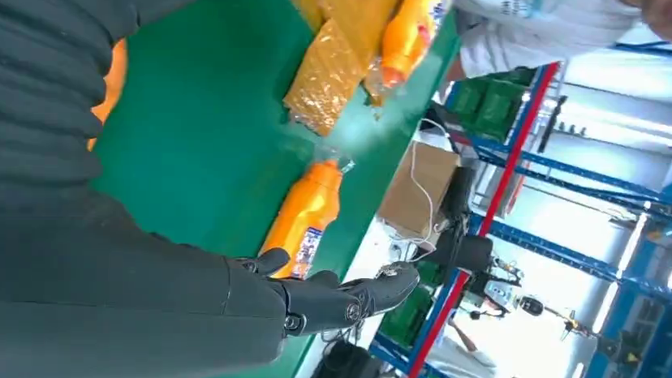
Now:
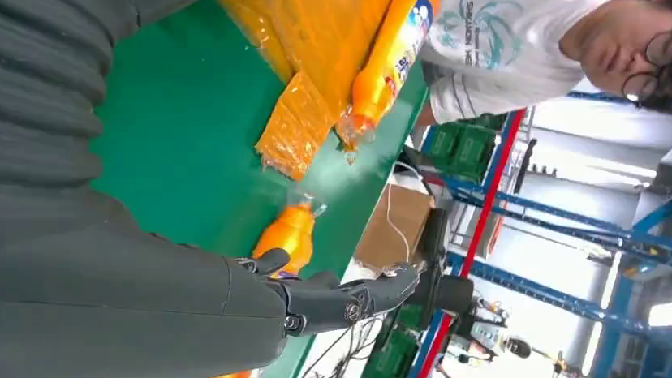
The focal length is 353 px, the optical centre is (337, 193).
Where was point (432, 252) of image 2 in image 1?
[455, 211]
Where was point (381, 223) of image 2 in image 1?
[405, 181]
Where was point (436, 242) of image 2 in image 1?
[460, 201]
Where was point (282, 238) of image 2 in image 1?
[309, 195]
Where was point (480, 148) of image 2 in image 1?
[507, 105]
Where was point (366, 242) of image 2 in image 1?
[390, 199]
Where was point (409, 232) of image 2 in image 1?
[433, 191]
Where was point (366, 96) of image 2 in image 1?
[398, 46]
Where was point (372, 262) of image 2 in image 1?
[395, 220]
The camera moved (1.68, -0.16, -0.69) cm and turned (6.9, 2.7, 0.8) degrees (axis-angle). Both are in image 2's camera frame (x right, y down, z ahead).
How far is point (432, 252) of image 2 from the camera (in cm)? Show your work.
In image 1: (455, 211)
Lens distortion: small
Without the rotation = (455, 211) rotated by (-6.9, -2.7, -0.8) degrees = (439, 252)
Parallax in x = 439 − 432 = 7 px, too small to triangulate
Depth ≈ 82.5 cm
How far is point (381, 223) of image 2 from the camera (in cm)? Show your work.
In image 1: (405, 181)
Lens distortion: small
Without the rotation = (405, 181) rotated by (-6.9, -2.7, -0.8) degrees = (388, 223)
Parallax in x = 388 − 381 = 7 px, too small to triangulate
Depth ≈ 84.6 cm
